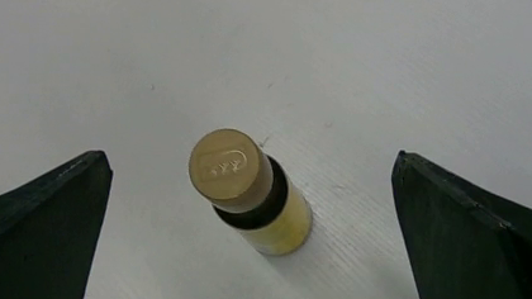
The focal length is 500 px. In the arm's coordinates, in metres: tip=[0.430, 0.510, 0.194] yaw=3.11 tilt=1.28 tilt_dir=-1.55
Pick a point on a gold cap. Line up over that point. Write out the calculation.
Gold cap: pixel (231, 170)
Going straight down, the gripper lands at: (275, 202)
Offset right in the image ~ -0.012 m
Offset up in the image ~ 0.007 m
Image right, in the arm's axes = (cos(yaw), sin(yaw)) = (cos(3.11), sin(3.11)) = (-1.000, 0.032)
Image up, in the arm's axes = (-sin(yaw), cos(yaw)) = (-0.032, -1.000)
Move = offset right * image right + offset up * image up = -0.012 * (-1.000, 0.032) + 0.007 * (-0.032, -1.000) = (0.012, -0.007) m
Goal = tip + move = (0.430, 0.510) + (0.012, -0.007) = (0.442, 0.503) m
Length of the move = sqrt(0.012**2 + (-0.007)**2) = 0.014 m
Lined up before moving (within 0.02 m)? 0.014 < 0.02, so yes
